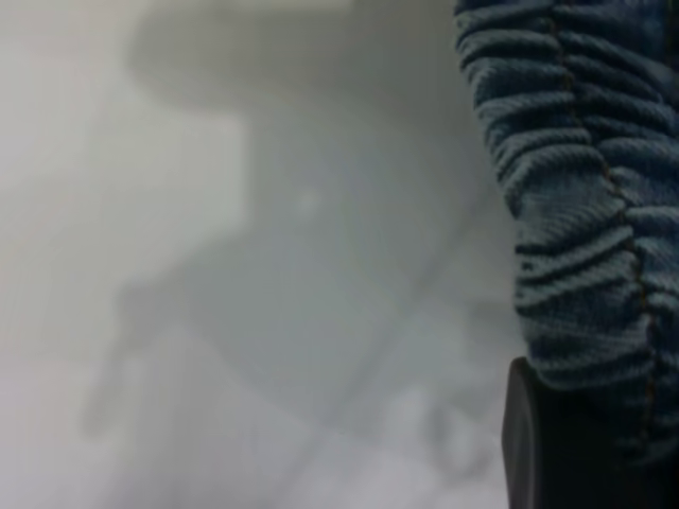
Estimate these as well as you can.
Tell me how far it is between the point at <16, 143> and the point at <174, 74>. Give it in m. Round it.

0.05 m.

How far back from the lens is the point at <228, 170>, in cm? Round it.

22 cm.

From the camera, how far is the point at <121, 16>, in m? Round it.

0.20 m.

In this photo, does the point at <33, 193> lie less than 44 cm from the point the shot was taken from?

Yep.

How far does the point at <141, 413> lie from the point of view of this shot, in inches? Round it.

9 in.

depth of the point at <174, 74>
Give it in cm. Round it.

20 cm.

